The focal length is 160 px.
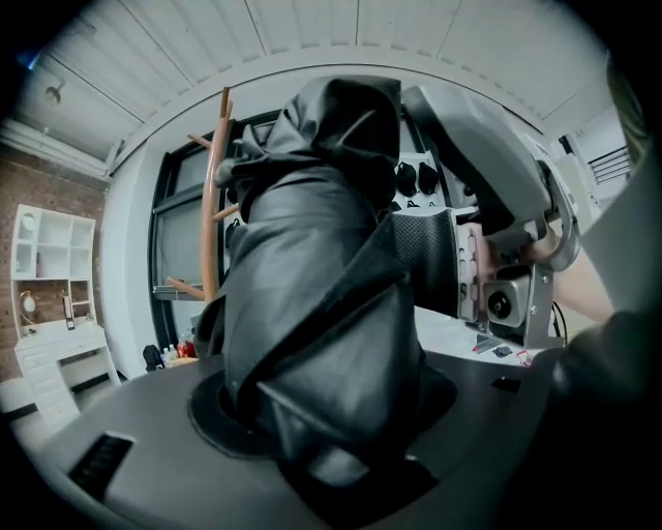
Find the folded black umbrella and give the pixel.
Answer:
(321,291)

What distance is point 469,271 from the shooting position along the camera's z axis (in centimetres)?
9.6

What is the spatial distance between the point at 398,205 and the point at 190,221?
5.245 ft

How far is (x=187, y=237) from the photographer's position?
1.031 meters

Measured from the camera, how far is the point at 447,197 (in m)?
0.886

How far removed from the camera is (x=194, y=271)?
102.1 cm

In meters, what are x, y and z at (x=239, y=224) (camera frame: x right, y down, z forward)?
(-0.648, -0.301, 1.028)

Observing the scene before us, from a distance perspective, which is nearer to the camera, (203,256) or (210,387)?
(210,387)

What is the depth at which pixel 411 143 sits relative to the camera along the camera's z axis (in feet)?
3.610

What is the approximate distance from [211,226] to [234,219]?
35.07 inches

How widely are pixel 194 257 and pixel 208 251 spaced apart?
109.4 centimetres

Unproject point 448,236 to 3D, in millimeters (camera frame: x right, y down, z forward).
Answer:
(97, -23, 107)

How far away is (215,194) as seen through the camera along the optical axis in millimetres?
306

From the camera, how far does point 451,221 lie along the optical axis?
10.6 centimetres

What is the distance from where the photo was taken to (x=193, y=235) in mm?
1027

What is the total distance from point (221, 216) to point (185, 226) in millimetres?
1232
